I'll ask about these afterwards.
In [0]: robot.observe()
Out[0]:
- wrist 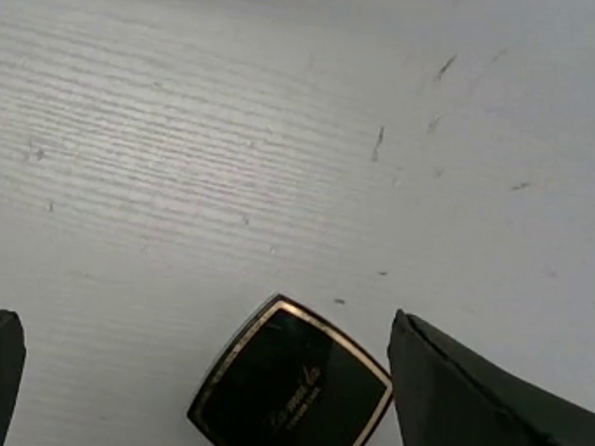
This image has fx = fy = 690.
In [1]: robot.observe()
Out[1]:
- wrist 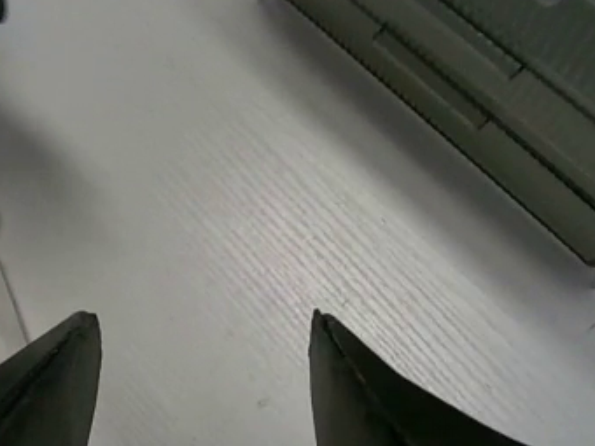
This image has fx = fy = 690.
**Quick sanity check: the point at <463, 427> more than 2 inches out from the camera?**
Yes.

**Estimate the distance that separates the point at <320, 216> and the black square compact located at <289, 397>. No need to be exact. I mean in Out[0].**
I'd say 3 inches.

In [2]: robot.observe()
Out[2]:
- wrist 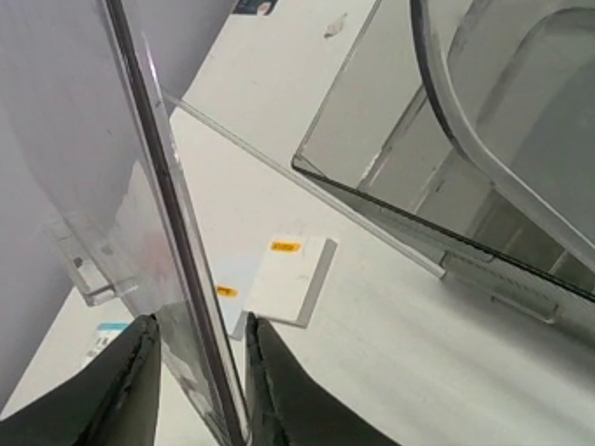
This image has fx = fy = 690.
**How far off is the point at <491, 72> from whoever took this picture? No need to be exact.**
17 inches or so.

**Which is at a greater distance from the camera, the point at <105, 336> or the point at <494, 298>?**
The point at <105, 336> is deeper.

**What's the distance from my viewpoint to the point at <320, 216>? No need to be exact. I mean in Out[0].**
The depth is 12 inches.

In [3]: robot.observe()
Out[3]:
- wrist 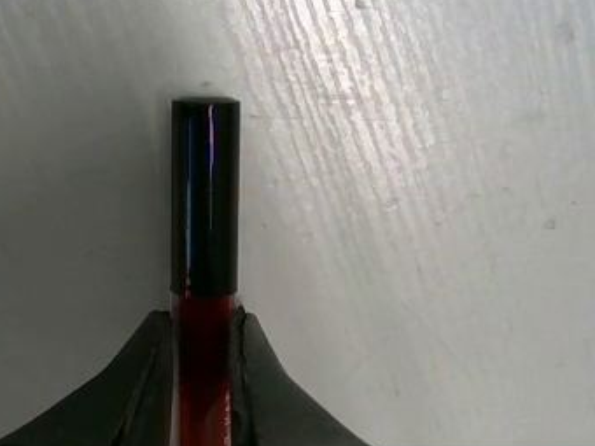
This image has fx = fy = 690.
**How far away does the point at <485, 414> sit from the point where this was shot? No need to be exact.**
Depth: 7 inches.

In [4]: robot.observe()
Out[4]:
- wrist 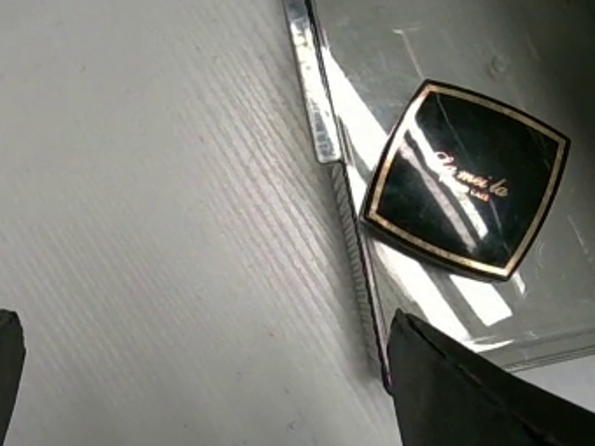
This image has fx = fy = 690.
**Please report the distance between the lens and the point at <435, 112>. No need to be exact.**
I'd estimate 11 inches.

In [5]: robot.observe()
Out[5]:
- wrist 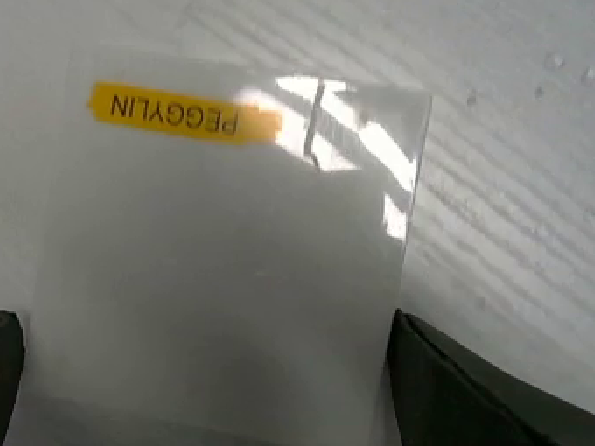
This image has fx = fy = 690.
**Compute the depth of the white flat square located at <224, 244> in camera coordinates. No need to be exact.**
It's about 6 inches away.

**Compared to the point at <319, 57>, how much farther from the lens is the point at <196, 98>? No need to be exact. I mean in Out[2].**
by 7 inches

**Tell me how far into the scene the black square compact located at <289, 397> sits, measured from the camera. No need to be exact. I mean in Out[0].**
Maybe 11 inches.

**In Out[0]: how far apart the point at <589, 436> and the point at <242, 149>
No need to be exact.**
Somewhere around 9 inches.

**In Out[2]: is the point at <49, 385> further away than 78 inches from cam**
No.

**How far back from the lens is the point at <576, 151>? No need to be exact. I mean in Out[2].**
15 inches or so.

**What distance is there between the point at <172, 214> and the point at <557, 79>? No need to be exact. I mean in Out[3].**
approx 3 inches

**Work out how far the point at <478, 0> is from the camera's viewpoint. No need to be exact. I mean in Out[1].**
Roughly 11 inches.

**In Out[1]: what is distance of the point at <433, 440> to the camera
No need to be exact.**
The point at <433, 440> sits about 3 inches away.

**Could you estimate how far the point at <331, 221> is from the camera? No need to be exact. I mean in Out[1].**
That's 15 inches.

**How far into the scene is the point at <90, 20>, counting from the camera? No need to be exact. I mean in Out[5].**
Roughly 6 inches.

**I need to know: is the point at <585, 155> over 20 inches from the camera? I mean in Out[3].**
No.

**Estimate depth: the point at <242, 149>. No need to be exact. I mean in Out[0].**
It's roughly 11 inches from the lens.

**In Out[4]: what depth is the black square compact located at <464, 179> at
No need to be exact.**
Maybe 11 inches.

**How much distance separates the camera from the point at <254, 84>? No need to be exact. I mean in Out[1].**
I'd say 16 inches.

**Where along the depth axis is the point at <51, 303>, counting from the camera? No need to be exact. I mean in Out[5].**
6 inches or so.

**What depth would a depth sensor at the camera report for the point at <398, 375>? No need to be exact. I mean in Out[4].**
Depth: 6 inches.

